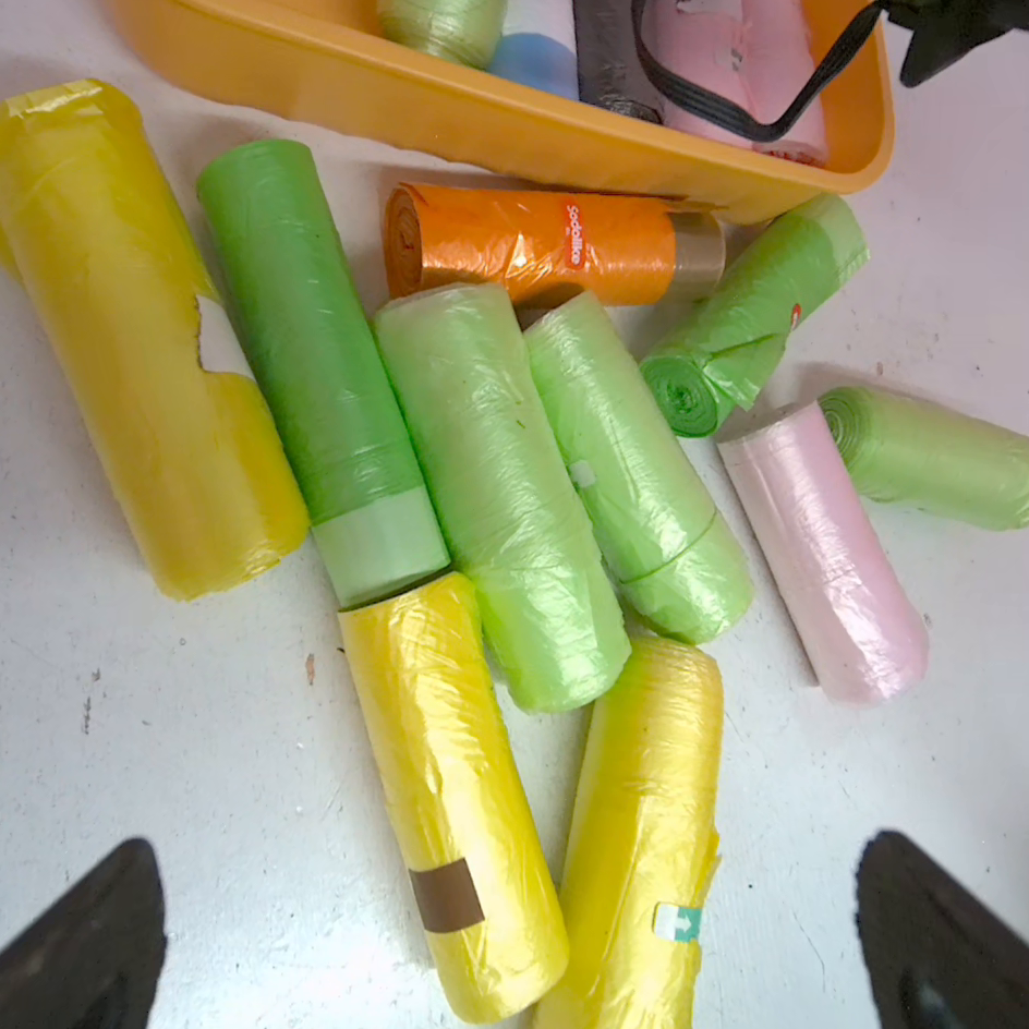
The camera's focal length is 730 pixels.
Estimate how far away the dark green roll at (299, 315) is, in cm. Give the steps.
Actual size ≈ 14.5 cm
Opposite edges: (240, 146), (396, 592)
Apparent size = √((396 − 240)² + (592 − 146)²) = 472 px
Distance = focal length × actual size / apparent size = 730 × 14.5 / 472 = 22.4 cm
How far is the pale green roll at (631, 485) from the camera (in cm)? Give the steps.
Actual size ≈ 13.3 cm
Opposite edges: (538, 322), (717, 635)
Apparent size = √((717 − 538)² + (635 − 322)²) = 361 px
Distance = focal length × actual size / apparent size = 730 × 13.3 / 361 = 26.9 cm
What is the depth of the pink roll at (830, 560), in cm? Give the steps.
Actual size ≈ 12.6 cm
Opposite edges: (771, 425), (891, 698)
Apparent size = √((891 − 771)² + (698 − 425)²) = 298 px
Distance = focal length × actual size / apparent size = 730 × 12.6 / 298 = 30.9 cm
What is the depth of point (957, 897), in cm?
7.8
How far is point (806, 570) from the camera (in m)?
0.328
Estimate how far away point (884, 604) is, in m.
0.325
